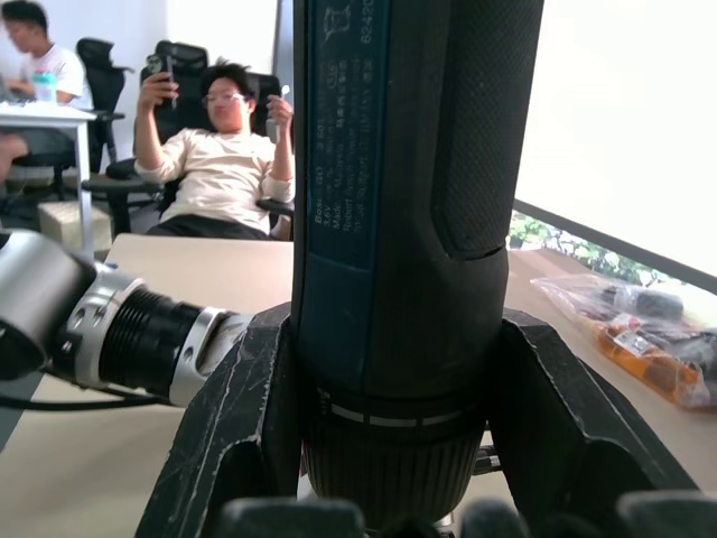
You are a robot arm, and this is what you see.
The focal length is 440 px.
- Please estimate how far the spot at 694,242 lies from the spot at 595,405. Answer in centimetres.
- 95.2 cm
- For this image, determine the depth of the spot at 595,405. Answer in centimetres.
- 6.0 cm
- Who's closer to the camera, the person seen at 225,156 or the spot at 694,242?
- the spot at 694,242
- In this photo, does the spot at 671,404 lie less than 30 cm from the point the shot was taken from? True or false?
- false
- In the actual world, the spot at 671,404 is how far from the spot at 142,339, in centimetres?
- 47.6 cm
